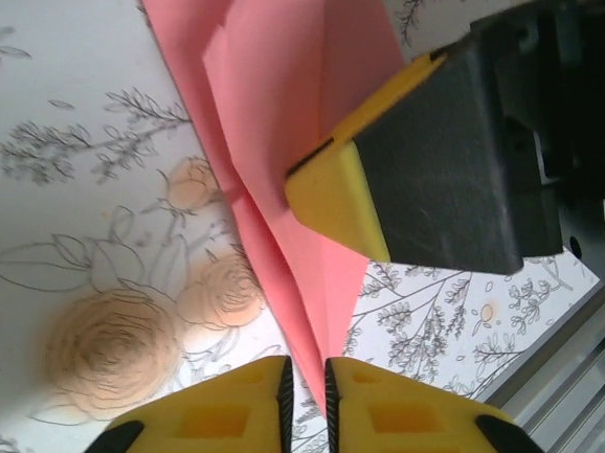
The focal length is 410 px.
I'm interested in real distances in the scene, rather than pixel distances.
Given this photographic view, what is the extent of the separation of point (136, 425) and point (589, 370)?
0.984ft

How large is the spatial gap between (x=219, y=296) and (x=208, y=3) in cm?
9.8

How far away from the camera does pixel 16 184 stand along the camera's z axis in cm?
11.3

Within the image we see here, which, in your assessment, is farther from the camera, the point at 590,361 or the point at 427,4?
the point at 590,361

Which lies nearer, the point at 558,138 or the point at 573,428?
the point at 558,138

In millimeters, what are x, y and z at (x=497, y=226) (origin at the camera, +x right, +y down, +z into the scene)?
(49, 0, 103)

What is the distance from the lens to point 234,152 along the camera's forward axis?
0.14 m

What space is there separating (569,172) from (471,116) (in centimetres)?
3.1

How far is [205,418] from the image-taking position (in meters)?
0.07

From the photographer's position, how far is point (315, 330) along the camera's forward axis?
15.7 centimetres

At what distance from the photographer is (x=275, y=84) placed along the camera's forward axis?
0.470ft

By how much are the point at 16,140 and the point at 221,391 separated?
0.307 ft

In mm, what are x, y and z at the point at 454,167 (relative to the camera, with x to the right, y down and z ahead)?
(37, -14, 100)

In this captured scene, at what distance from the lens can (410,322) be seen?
18.6 cm

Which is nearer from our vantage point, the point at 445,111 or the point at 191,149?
the point at 445,111

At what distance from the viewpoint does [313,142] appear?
15.4cm

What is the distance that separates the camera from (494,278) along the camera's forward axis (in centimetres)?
21.3

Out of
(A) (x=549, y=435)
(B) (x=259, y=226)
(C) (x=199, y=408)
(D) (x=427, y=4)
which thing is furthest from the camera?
(A) (x=549, y=435)

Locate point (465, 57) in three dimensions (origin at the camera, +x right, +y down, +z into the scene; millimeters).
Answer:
(36, -38, 90)

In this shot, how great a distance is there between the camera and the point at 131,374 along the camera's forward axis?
0.13 metres

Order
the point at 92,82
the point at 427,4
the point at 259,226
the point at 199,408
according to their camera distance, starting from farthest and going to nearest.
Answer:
the point at 427,4
the point at 259,226
the point at 92,82
the point at 199,408

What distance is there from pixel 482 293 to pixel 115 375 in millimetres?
172

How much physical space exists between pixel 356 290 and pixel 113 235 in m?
0.09
